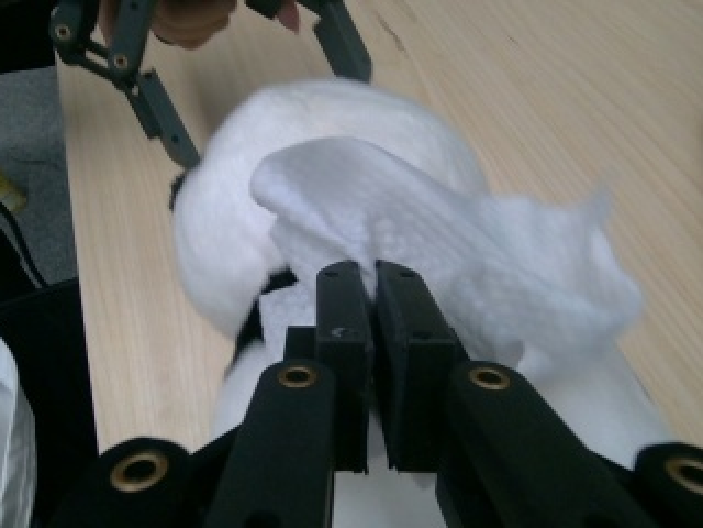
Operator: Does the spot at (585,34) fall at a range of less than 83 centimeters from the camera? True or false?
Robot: True.
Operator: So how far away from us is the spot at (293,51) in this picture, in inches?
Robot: 14.6 inches.
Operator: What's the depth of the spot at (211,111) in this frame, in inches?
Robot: 13.5 inches.
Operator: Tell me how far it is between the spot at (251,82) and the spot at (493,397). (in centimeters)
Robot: 34.2 centimeters.
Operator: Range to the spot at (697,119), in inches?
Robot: 12.9 inches.
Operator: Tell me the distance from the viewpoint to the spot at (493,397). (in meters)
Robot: 0.068 meters.
